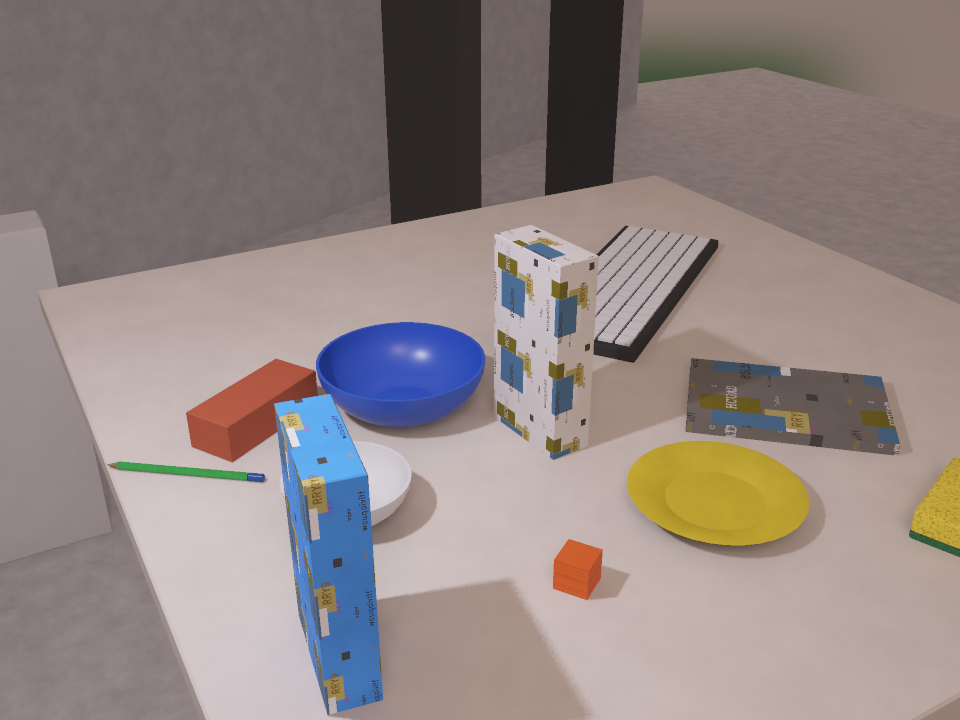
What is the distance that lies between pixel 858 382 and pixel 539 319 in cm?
35.5

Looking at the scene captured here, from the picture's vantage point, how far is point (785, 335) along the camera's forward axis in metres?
1.087

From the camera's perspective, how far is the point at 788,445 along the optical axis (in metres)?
0.891

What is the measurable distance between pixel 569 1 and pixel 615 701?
3461 mm

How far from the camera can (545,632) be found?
683mm

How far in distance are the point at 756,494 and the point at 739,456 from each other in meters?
0.045

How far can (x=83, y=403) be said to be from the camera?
3.154ft

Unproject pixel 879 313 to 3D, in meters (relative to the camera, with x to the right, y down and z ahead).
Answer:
(0.460, -0.053, 1.136)

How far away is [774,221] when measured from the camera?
3942 millimetres

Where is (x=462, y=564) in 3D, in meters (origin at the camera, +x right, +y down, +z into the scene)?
(-0.013, 0.155, 0.747)

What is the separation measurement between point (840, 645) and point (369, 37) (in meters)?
3.610

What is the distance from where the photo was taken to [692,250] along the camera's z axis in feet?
4.149

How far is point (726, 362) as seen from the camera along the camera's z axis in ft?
3.303

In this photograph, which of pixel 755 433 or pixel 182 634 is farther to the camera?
pixel 755 433

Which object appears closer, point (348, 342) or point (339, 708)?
point (339, 708)

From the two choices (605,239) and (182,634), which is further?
(605,239)

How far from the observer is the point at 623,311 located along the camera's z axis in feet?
3.627
